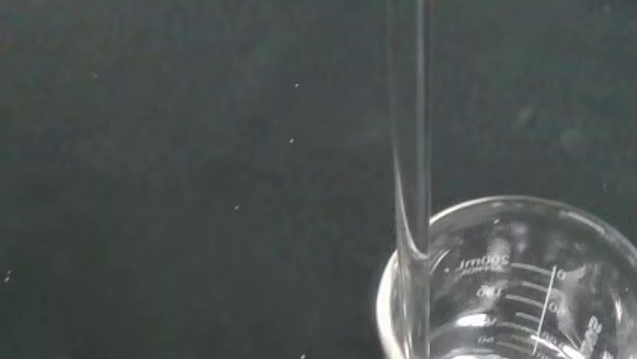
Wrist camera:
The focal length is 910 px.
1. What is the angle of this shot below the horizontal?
51°
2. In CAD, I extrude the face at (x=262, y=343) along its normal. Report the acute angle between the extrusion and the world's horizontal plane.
90°
